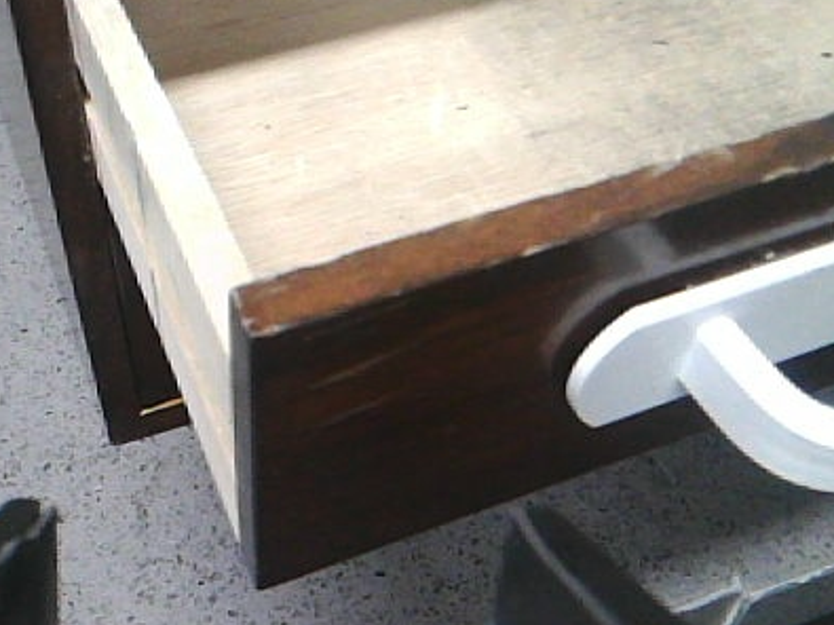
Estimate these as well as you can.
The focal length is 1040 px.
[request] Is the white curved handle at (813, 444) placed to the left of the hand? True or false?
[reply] False.
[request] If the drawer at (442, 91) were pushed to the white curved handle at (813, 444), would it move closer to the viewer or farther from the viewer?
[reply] Closer.
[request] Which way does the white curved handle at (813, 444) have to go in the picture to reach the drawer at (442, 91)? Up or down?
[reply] Up.
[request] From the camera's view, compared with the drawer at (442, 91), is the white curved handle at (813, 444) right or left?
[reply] Right.
